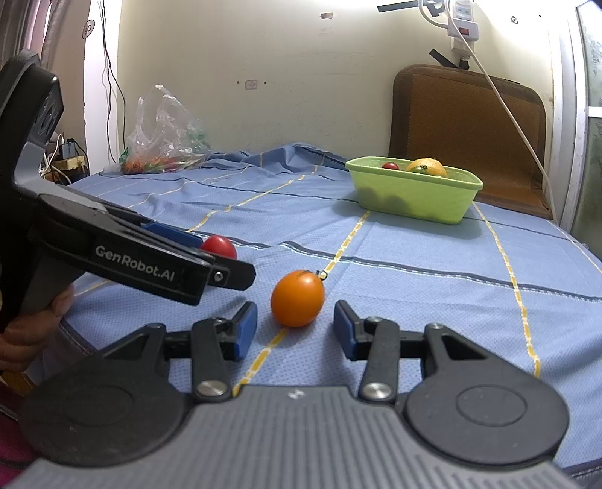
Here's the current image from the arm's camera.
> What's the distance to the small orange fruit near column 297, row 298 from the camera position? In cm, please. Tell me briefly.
Around 14.6 cm.
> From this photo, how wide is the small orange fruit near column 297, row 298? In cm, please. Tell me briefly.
It's about 2.9 cm across.
